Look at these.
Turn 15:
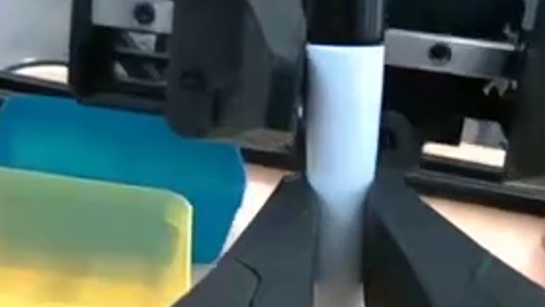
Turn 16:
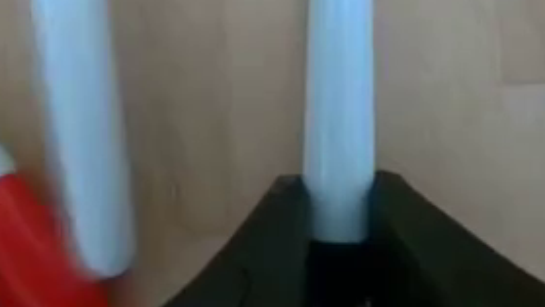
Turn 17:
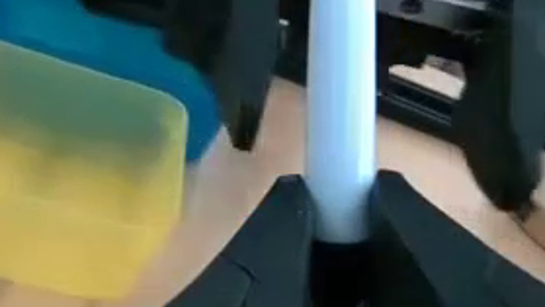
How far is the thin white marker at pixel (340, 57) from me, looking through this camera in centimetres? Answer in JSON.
{"answer_cm": 9.6}
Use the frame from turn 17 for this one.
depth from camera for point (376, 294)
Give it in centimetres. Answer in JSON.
{"answer_cm": 9.0}
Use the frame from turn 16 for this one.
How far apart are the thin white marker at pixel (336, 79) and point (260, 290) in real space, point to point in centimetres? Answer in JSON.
{"answer_cm": 4.2}
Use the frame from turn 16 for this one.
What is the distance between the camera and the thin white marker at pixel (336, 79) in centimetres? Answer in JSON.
{"answer_cm": 9.8}
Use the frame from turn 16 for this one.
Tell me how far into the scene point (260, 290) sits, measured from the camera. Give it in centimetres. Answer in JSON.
{"answer_cm": 6.7}
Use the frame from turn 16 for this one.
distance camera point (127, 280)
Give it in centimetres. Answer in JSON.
{"answer_cm": 10.6}
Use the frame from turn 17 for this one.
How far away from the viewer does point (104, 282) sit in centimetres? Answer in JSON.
{"answer_cm": 34.0}
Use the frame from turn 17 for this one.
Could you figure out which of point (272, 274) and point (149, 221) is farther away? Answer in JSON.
{"answer": "point (149, 221)"}
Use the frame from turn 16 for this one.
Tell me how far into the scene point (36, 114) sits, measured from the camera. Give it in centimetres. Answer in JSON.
{"answer_cm": 10.2}
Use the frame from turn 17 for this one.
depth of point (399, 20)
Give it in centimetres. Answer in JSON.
{"answer_cm": 19.4}
